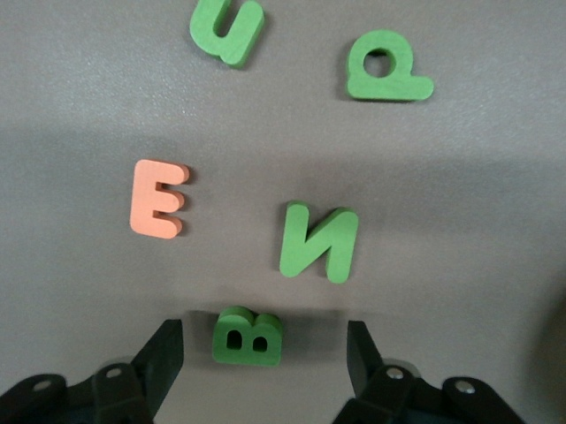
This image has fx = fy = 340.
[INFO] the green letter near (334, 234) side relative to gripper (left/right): Right
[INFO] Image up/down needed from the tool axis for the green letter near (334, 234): Up
